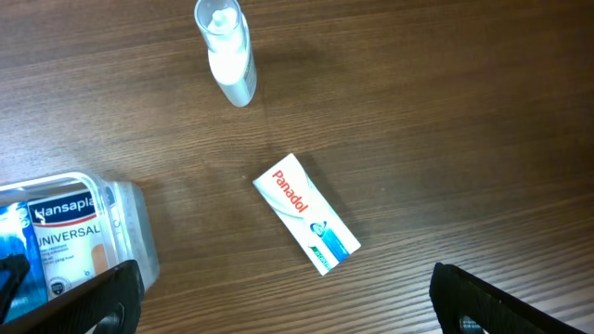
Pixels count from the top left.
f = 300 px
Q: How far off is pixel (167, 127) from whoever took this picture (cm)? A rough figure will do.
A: approx. 32 cm
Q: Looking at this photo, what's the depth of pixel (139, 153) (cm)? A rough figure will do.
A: approx. 32 cm
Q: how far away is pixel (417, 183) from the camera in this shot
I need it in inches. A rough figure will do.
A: approx. 13 in
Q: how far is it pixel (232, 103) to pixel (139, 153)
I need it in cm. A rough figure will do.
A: approx. 11 cm
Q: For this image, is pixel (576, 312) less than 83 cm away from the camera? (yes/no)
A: yes
